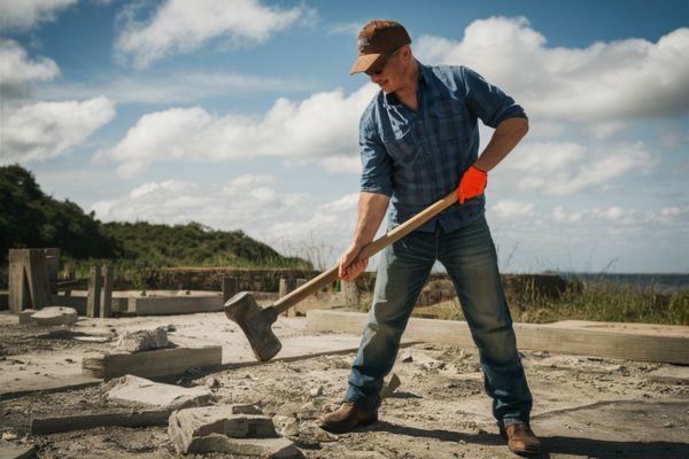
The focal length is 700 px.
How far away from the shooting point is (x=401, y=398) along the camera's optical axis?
4.64m

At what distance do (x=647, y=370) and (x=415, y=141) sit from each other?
348 centimetres

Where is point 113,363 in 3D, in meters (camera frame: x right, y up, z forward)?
(-1.70, -0.98, 5.12)

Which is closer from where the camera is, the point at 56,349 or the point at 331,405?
the point at 331,405

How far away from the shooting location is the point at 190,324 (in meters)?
8.84

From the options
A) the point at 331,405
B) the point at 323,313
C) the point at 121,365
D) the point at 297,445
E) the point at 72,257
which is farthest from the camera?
the point at 72,257

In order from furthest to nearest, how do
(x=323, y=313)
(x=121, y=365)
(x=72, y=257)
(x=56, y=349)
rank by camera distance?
(x=72, y=257), (x=323, y=313), (x=56, y=349), (x=121, y=365)

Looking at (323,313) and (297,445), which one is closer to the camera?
(297,445)

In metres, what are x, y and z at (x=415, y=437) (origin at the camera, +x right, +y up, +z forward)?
(0.37, -1.10, 3.66)

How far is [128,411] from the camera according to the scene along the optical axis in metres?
3.82

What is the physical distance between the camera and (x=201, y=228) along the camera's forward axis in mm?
21547

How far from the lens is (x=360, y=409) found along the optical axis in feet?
12.4

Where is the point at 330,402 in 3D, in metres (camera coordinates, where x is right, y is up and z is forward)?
(-0.09, -1.10, 4.41)

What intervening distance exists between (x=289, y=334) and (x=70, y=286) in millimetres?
4378

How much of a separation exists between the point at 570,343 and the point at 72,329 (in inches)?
217

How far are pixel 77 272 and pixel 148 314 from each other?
581 centimetres

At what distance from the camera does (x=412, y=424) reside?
13.0 ft

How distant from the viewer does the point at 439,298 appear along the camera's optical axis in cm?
995

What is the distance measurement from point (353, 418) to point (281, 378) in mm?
1560

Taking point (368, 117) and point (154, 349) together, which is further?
point (154, 349)

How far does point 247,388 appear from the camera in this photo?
4859 millimetres

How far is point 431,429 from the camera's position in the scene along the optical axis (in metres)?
3.83

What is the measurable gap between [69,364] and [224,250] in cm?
1387
